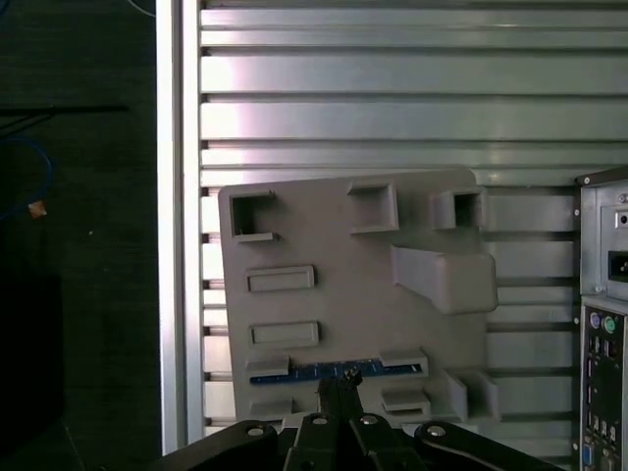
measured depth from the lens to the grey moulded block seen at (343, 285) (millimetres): 326
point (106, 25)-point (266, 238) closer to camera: point (266, 238)
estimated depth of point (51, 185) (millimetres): 1166
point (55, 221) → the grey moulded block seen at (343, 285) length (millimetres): 1168
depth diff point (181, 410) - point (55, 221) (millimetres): -831
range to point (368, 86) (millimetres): 330
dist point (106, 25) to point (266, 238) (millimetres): 1243
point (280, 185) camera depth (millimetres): 325
